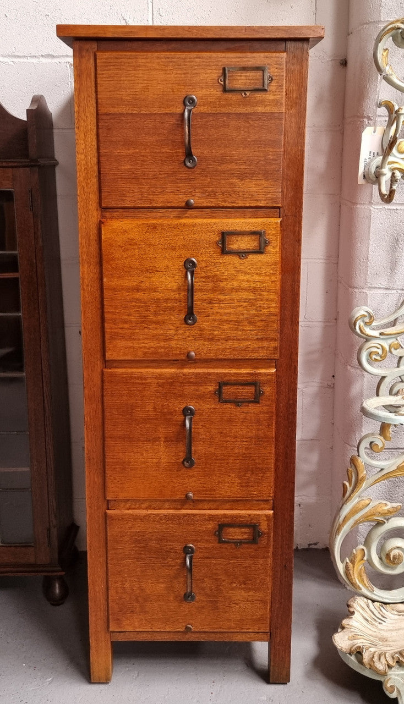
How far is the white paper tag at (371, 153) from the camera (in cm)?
177.1
